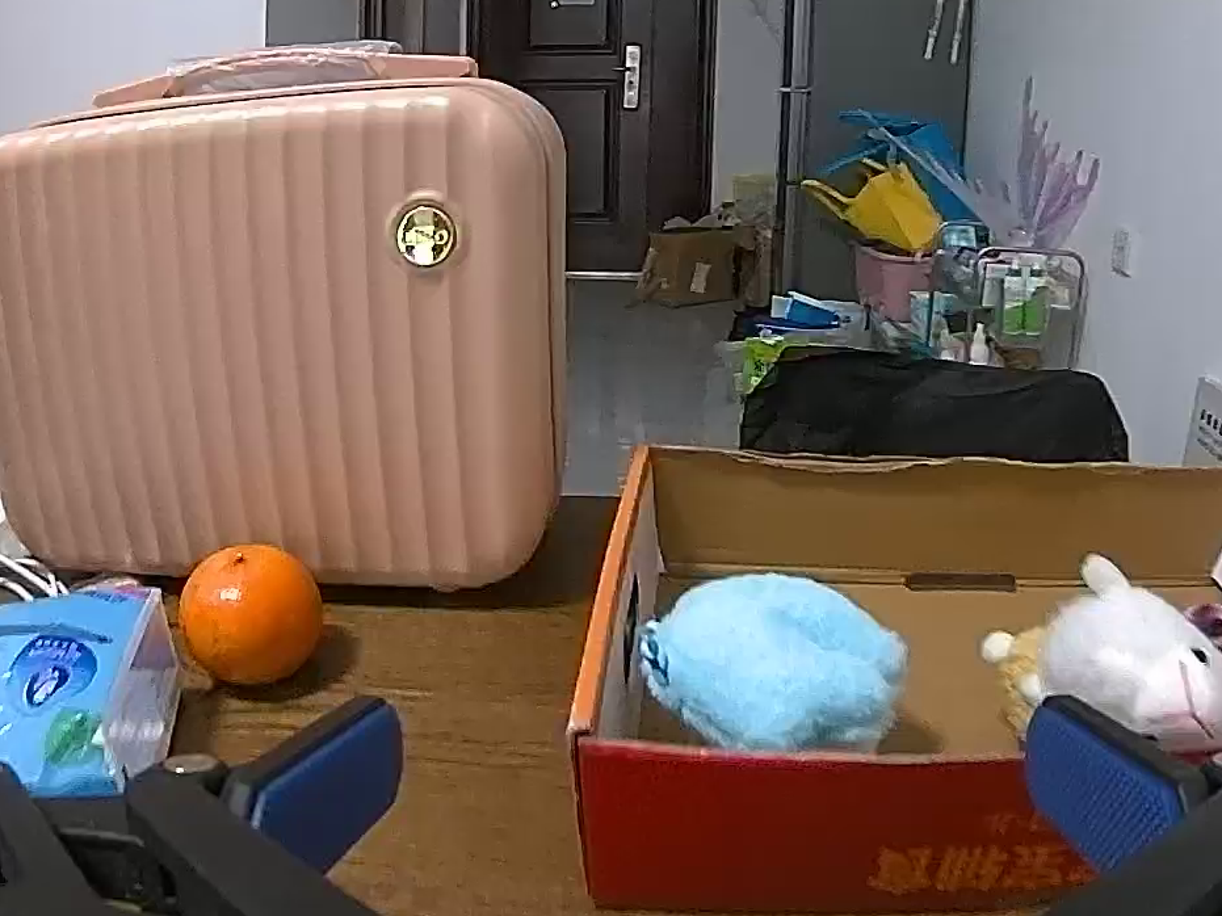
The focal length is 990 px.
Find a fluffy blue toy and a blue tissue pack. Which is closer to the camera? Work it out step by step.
Fluffy blue toy: at (761, 660), depth ≈ 30.5 cm
Blue tissue pack: at (62, 689), depth ≈ 27.3 cm
Compare the depths: 27.3 < 30.5
Closer to the camera: blue tissue pack
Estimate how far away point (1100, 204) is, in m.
1.84
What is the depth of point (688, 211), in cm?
462.5
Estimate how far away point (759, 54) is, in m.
4.34
